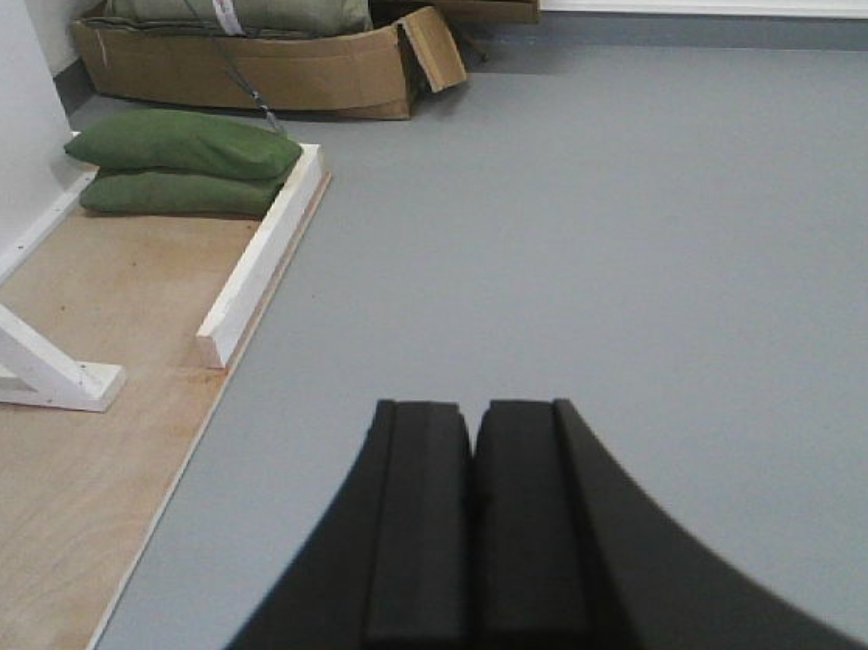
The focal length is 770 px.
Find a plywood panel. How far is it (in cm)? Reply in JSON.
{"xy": [70, 449], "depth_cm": 122.1}
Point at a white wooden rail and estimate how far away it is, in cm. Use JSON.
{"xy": [264, 255], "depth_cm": 151.8}
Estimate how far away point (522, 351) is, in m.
1.392
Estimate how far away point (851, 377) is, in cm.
132.7
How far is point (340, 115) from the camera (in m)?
2.135
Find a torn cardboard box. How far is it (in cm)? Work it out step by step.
Location: (258, 69)
Endpoints: (86, 65), (462, 63)
Size in pixels = sqrt((462 - 86)^2 + (65 - 63)^2) = 376 px
Real size: about 104.5 cm
Depth = focal length * real size / size in pixels = 770 * 104.5 / 376 = 214.0 cm
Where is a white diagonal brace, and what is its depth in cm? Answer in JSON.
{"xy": [31, 362], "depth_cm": 123.0}
